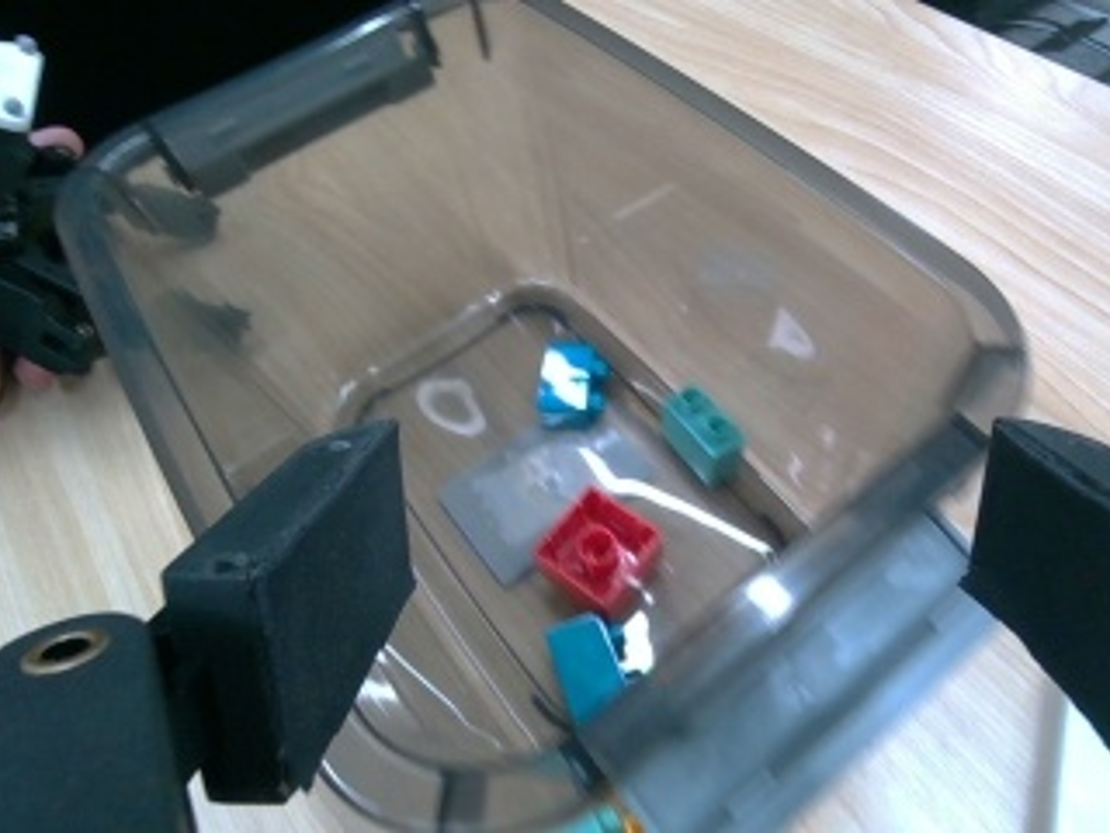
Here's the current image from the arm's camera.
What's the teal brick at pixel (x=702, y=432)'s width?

0.02 m

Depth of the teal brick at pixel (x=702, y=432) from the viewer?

0.28 m

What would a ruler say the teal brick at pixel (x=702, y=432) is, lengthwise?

0.04 m

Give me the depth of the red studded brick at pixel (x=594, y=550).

0.26 m

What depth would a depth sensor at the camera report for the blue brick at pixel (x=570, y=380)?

0.30 m

